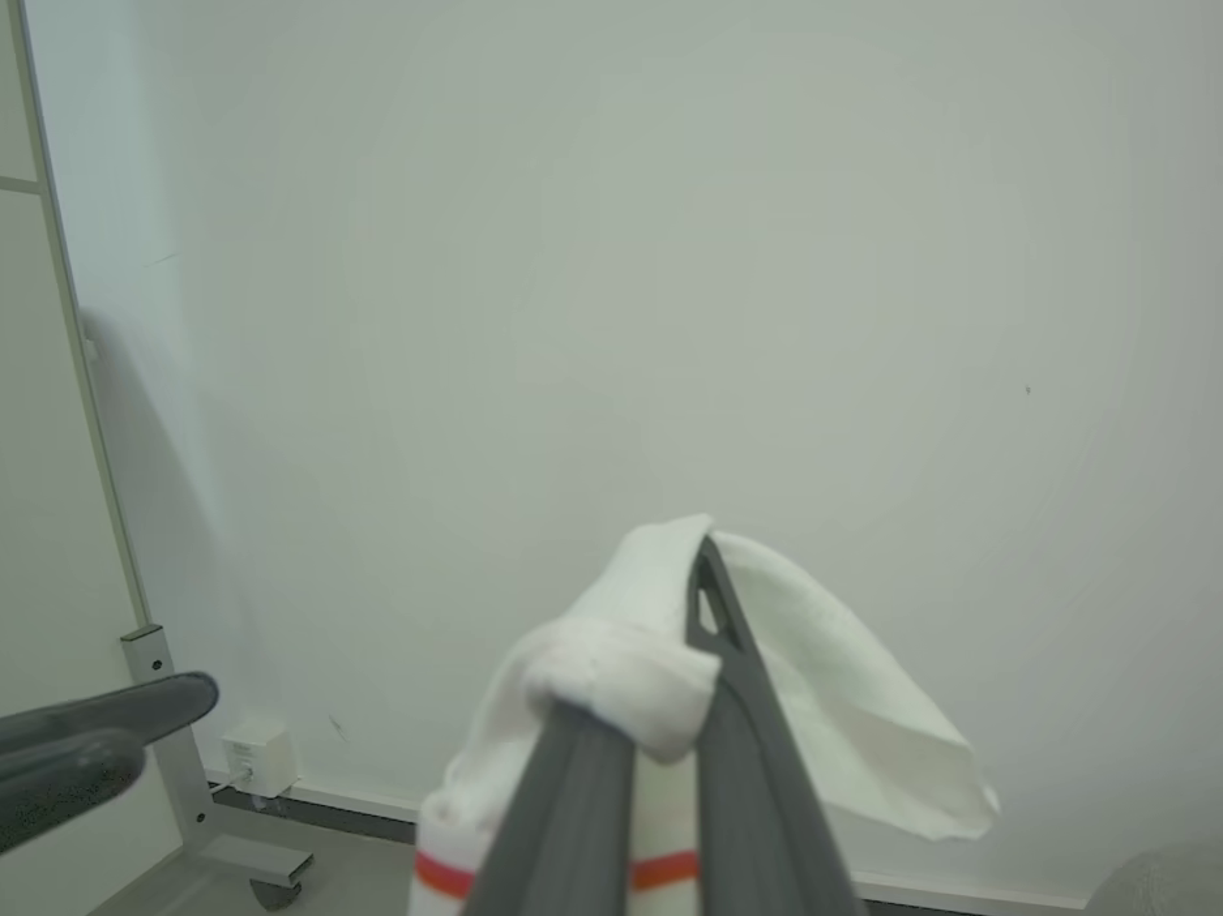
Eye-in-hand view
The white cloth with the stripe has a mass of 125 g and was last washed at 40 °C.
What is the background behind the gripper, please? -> A plain, pale indoor wall
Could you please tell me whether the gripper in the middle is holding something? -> Yes, the gripper in the middle is holding a piece of fabric.
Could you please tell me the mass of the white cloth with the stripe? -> The white cloth has a mass of 125 g.
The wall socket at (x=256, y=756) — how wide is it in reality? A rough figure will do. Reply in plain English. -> Close to 10 centimetres.
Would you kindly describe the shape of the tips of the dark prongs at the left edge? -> Rounded
